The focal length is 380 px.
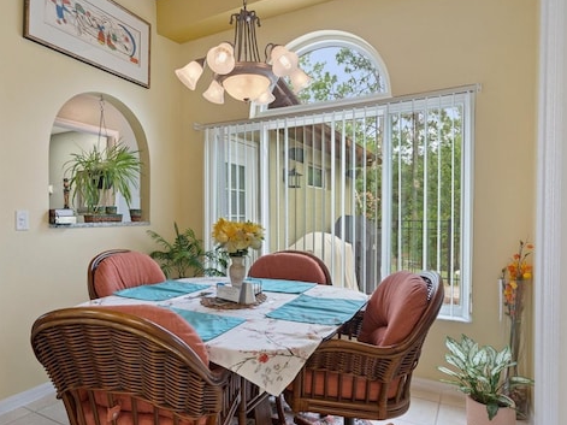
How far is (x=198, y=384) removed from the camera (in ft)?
3.85

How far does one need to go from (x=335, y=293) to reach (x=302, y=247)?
1.05 m

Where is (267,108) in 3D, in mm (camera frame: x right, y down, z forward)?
(-159, -962, 3563)

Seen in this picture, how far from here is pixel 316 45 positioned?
336cm

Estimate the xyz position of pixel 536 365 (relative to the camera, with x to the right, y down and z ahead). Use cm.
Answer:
(121, 74, 194)

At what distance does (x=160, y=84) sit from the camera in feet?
12.0

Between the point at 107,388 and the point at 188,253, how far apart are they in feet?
7.74

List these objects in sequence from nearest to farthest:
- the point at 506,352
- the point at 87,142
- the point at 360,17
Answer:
the point at 506,352, the point at 360,17, the point at 87,142

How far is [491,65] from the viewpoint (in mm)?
2662

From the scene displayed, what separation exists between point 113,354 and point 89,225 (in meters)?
2.06

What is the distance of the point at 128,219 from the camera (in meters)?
3.78

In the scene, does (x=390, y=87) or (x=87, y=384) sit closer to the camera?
(x=87, y=384)

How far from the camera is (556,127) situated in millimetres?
1671

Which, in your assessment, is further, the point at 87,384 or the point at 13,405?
the point at 13,405

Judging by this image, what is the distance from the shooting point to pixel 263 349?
1.33 meters

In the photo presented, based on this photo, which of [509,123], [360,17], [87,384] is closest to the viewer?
[87,384]

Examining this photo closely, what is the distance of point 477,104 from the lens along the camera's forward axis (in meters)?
2.68

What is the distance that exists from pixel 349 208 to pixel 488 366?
137 cm

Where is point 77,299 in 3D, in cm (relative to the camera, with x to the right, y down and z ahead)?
(-160, 67, 278)

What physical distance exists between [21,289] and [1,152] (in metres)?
0.90

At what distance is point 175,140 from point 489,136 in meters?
2.75

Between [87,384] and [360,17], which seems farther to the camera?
[360,17]

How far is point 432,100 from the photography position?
279cm
